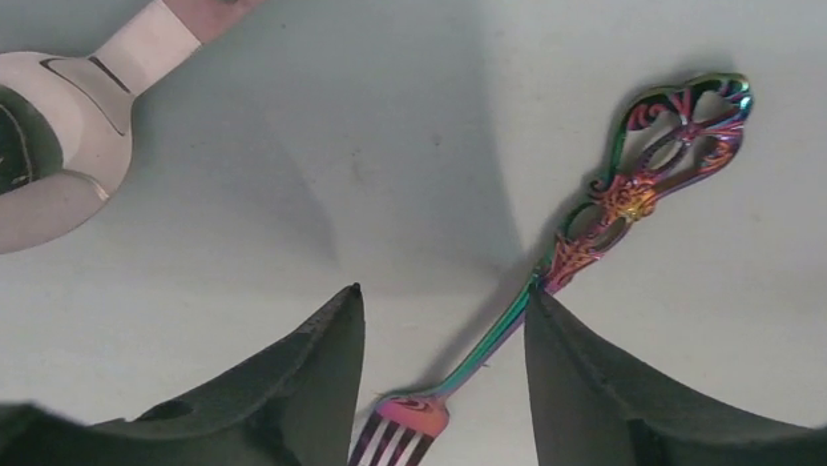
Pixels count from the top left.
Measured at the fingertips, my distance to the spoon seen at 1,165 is 4 inches.
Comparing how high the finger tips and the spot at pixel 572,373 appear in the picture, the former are higher.
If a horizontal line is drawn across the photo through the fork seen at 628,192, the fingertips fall below it.
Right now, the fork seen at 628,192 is 2 inches from the gripper tips.
